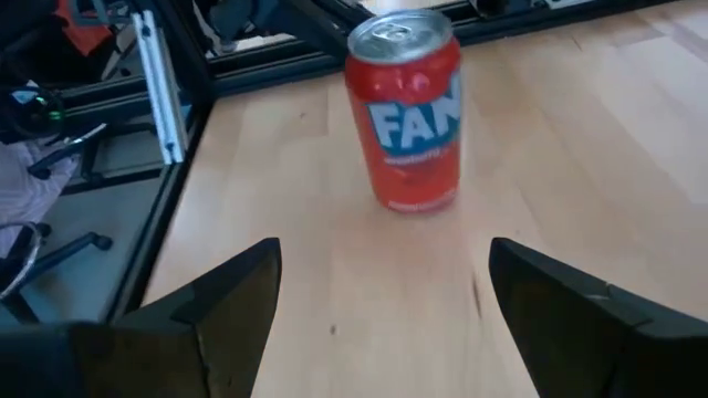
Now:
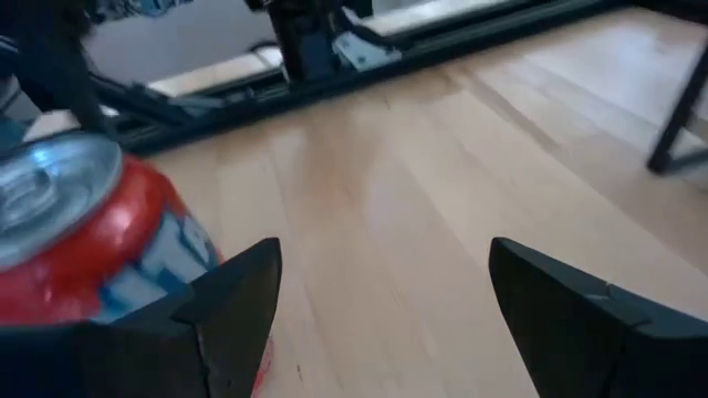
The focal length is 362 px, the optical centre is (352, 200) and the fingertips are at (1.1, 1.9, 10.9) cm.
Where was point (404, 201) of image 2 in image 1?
[599, 128]
